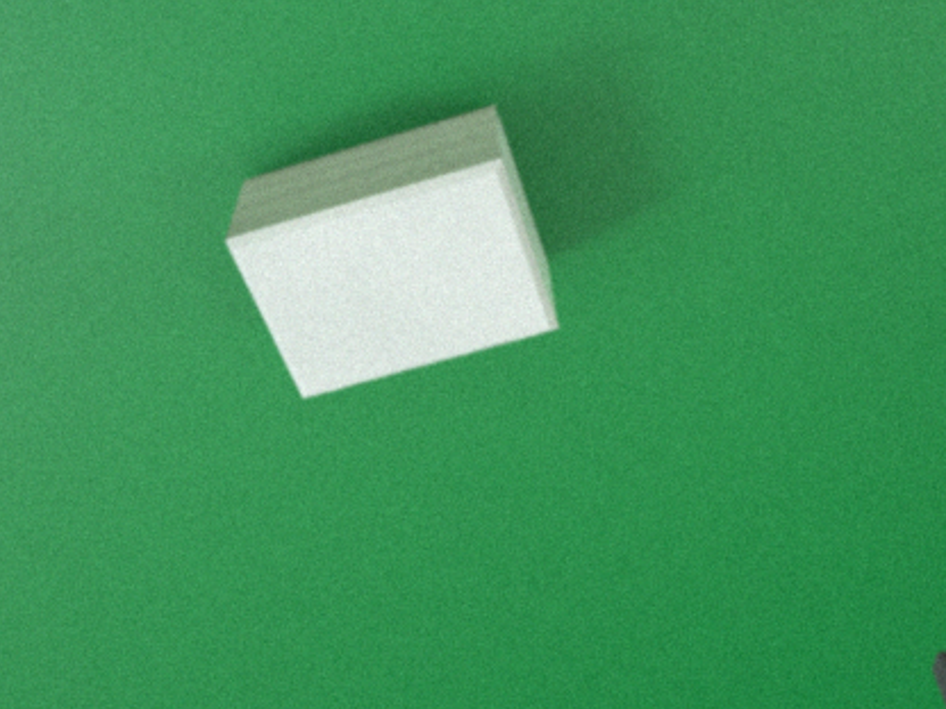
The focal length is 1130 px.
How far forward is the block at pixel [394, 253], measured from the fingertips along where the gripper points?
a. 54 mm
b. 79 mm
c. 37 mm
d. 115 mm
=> a.
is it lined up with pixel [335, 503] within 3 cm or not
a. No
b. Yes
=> a.
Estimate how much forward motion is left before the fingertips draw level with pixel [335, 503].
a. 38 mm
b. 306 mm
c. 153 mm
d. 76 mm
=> d.
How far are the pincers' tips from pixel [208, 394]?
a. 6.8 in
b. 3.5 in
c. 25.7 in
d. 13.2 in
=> b.
